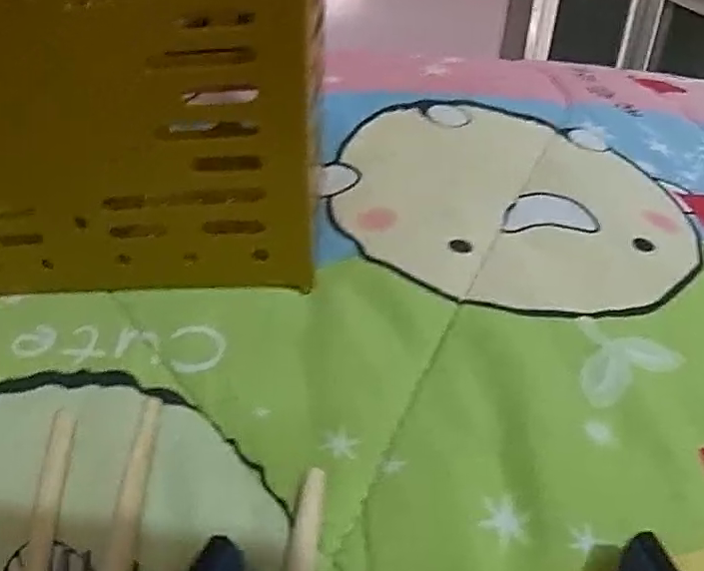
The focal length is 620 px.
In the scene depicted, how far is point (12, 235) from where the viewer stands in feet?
0.590

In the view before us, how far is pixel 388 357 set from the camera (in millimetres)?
163

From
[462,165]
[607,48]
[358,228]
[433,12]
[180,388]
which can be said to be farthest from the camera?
[607,48]

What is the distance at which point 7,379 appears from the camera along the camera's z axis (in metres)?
0.155

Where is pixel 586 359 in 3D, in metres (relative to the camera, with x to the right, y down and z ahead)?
(0.063, 0.019, 0.156)

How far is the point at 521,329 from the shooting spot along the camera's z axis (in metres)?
0.167

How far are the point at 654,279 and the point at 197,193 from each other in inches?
5.66

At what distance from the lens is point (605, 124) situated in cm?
27.4

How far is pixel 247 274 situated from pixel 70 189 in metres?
0.062

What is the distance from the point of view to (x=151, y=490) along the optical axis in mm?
130

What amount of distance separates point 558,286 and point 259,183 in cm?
9.4

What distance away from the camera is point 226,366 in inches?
6.39

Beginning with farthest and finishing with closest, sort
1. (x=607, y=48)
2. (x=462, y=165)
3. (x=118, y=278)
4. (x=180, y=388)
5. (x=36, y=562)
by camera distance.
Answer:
(x=607, y=48), (x=462, y=165), (x=118, y=278), (x=180, y=388), (x=36, y=562)

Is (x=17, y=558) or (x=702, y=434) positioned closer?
(x=17, y=558)

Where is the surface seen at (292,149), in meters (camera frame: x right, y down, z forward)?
(-0.017, -0.037, 0.166)

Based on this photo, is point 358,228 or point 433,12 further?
point 433,12

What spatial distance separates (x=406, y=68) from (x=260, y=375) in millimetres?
216

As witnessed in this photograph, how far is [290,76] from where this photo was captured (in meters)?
0.153

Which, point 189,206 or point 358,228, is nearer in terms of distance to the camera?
point 189,206

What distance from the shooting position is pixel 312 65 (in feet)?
0.516

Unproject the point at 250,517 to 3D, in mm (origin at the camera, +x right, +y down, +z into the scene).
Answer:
(-23, 50, 127)

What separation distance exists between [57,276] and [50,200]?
2.9cm

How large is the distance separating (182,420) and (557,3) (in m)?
1.333
